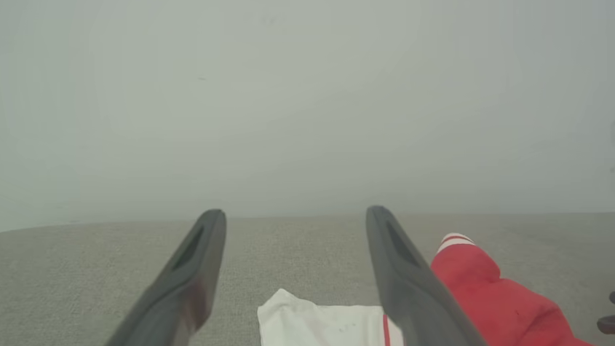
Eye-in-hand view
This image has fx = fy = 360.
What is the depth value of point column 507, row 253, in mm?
411 millimetres or so.
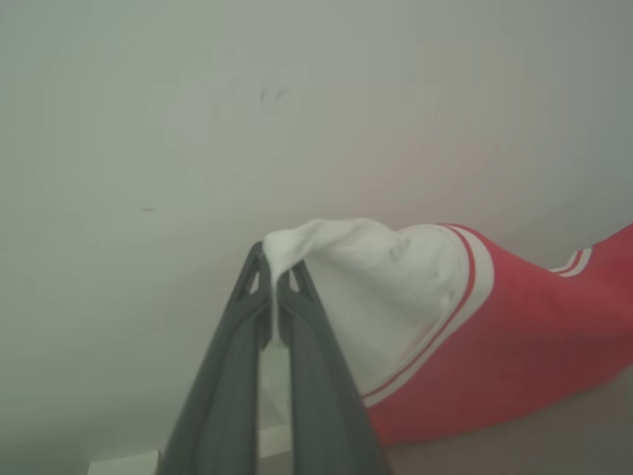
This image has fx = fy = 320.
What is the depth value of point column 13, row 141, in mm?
199 millimetres or so.
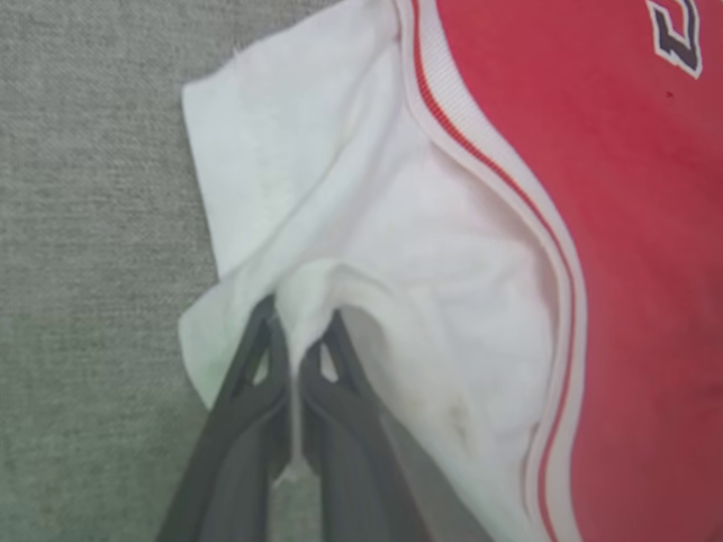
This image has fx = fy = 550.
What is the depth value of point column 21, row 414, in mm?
94 millimetres or so.
